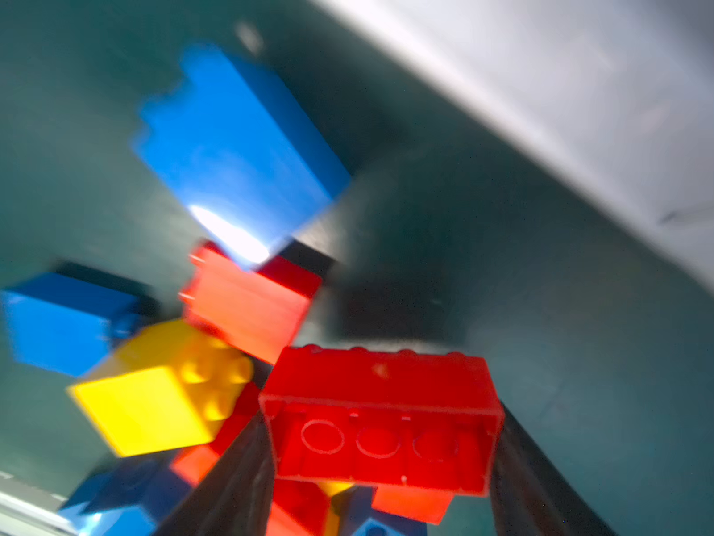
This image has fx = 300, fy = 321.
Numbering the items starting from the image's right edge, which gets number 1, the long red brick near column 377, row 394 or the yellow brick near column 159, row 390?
the long red brick
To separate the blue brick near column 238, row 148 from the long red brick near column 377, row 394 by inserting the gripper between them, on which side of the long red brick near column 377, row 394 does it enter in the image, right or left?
left
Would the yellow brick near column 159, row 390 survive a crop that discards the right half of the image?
yes
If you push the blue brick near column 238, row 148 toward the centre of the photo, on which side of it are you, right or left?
left
